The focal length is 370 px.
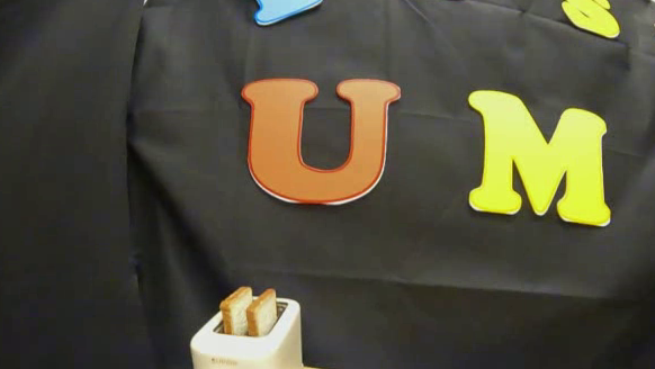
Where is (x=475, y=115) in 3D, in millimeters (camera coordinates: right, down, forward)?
(302, -179, 695)

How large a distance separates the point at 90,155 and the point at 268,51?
0.438 metres

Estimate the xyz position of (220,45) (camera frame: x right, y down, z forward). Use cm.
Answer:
(-22.8, -37.3, 73.5)

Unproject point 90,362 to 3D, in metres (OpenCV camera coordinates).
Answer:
(-0.503, 0.386, 0.538)

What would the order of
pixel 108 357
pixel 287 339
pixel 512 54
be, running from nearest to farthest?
pixel 287 339, pixel 108 357, pixel 512 54

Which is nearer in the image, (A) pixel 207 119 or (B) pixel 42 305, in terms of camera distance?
(B) pixel 42 305

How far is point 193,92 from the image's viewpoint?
721 millimetres

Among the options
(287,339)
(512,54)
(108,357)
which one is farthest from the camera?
(512,54)

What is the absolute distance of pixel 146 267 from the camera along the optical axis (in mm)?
693

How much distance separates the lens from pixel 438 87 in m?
0.705

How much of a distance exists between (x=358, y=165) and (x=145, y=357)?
0.682 m

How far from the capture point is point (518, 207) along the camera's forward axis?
66.3 centimetres

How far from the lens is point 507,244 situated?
65.4 centimetres

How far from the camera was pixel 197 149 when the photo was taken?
709 mm

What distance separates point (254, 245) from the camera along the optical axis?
2.265ft

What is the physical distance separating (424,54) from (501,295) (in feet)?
1.930

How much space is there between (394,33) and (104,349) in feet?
3.246

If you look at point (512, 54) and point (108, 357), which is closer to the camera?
point (108, 357)

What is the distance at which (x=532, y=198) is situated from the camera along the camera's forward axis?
66.0 centimetres

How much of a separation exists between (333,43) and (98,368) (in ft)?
3.064

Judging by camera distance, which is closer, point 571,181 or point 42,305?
point 42,305

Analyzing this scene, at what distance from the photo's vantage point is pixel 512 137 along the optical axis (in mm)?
680

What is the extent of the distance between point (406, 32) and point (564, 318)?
2.546 feet
